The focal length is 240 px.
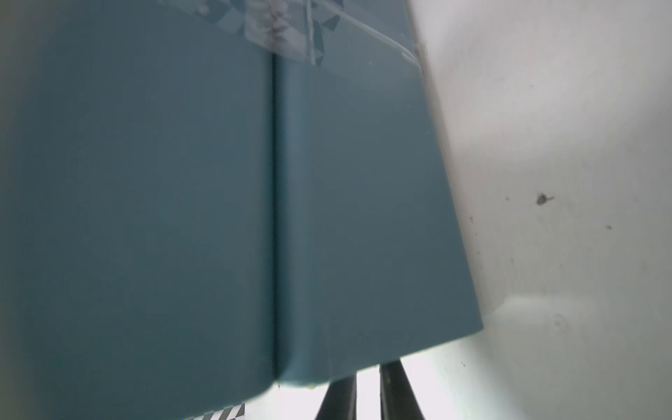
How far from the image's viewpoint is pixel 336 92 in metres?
0.073

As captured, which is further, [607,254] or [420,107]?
[420,107]

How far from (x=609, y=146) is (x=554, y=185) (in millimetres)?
15

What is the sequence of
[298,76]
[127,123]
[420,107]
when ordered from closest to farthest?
[127,123] → [298,76] → [420,107]

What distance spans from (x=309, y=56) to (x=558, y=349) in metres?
0.112

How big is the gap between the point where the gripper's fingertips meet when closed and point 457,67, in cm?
12.0

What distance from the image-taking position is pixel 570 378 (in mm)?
69

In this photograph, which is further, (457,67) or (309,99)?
(457,67)

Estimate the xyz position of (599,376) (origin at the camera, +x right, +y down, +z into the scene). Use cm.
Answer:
(7.0, 4.1, 6.4)

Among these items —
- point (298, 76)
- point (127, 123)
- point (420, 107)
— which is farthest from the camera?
point (420, 107)

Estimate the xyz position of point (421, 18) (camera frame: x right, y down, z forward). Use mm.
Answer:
(37, -94, 119)

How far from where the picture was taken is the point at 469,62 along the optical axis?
0.097m

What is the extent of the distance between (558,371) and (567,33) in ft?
0.315

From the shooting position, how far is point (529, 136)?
7.9 centimetres

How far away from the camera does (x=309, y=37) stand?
2.84 inches

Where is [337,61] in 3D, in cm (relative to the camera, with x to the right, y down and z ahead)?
(-0.3, -4.7, 7.6)

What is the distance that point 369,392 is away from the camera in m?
0.142

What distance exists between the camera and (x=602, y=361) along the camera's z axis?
0.211 ft

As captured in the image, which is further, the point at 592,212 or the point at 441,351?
the point at 441,351

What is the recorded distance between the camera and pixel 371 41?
0.296ft

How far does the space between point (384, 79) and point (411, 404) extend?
0.324 ft

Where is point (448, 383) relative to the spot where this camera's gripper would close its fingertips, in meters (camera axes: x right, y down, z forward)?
(0.039, 0.016, 0.007)

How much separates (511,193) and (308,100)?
2.93 inches

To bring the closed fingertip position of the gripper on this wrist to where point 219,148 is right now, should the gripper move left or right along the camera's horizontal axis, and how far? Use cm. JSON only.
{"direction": "left", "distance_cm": 3.5}

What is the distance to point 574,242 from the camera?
0.227 ft

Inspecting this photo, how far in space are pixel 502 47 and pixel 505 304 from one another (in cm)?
8.8
